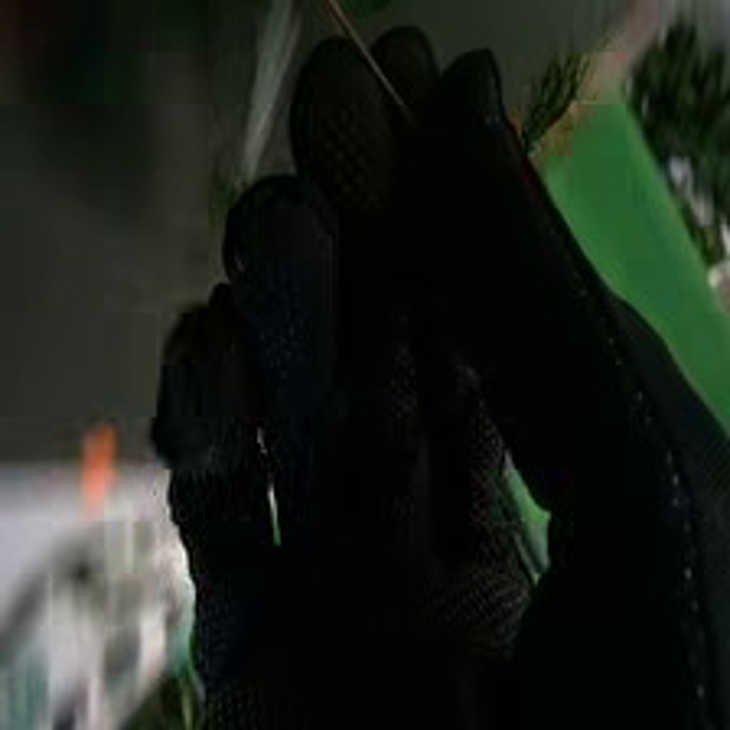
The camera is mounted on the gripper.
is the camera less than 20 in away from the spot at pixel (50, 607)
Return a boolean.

true

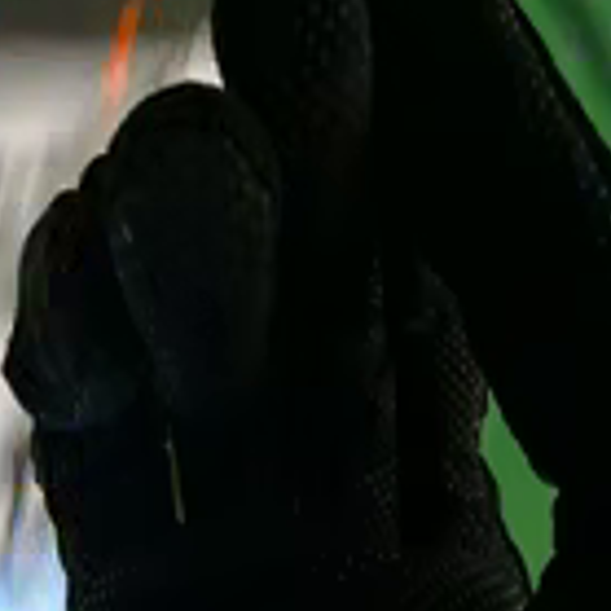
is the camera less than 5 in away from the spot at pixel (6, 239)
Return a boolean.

false

